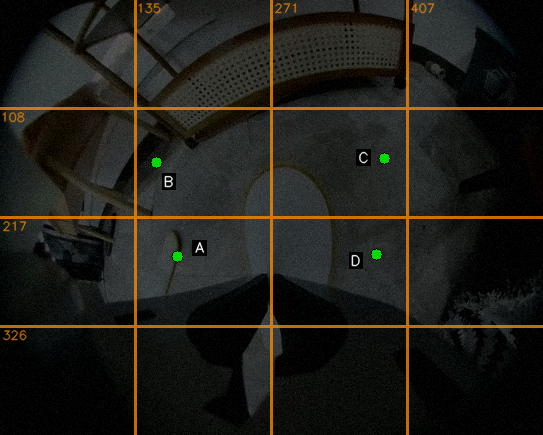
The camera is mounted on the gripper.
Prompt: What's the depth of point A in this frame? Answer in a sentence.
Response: The distance between the camera and point A comes out to 10.7 inches.

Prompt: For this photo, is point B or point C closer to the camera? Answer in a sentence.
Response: Of point B and point C, nearest the camera position is point C.

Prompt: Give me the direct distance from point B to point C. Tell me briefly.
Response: Straight-line distance, point B to point C: 34.0 inches.

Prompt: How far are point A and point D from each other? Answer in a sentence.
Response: The distance separating point A and point D is roughly 15.9 inches.

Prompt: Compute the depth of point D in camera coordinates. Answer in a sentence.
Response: Seen from the camera, point D lies at a depth of 5.7 inches.

